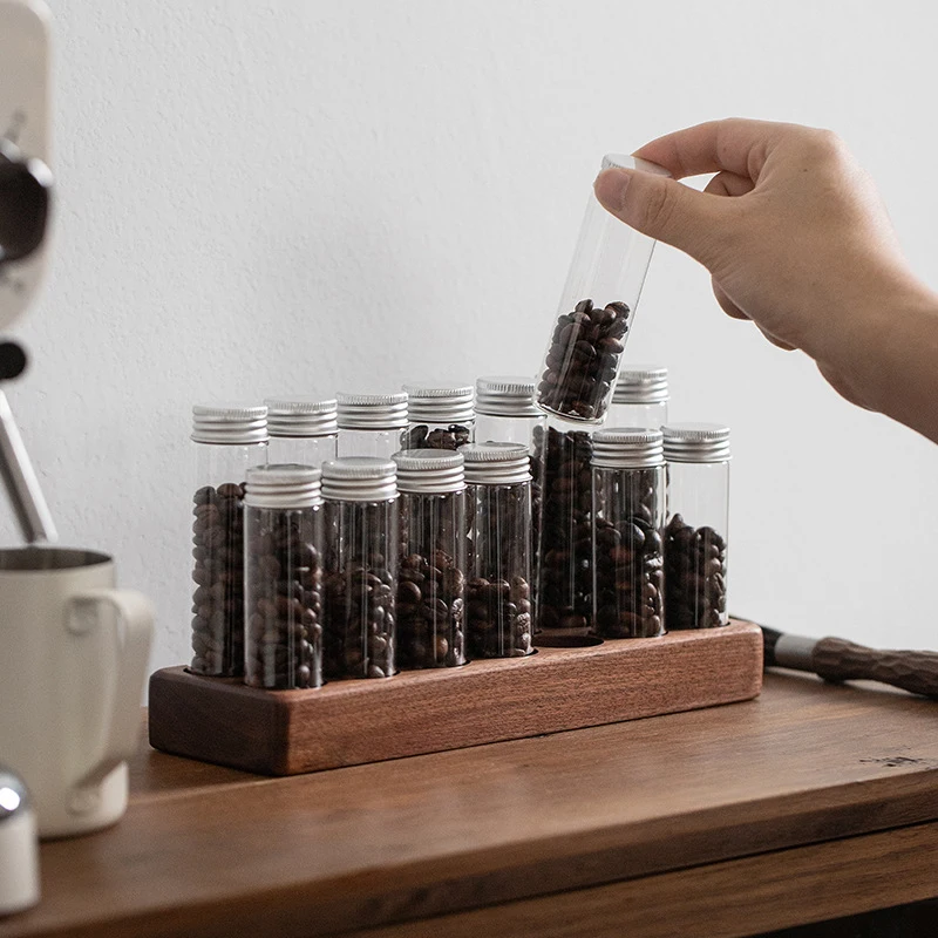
1. Say the depth of the screw-top metal cap at [283, 486]. In centimeters, please.
90.0
2. What is the depth value of the mug handle at [115, 680]? In centimeters, please.
82.2
3. Distance from the spot at [304, 305] to the mug handle at [115, 680]? In centimeters, please.
30.1
4. Tell me the distance between the camera and the glass tube filled with coffee beans at [222, 531]. In centimeters, please.
93.4
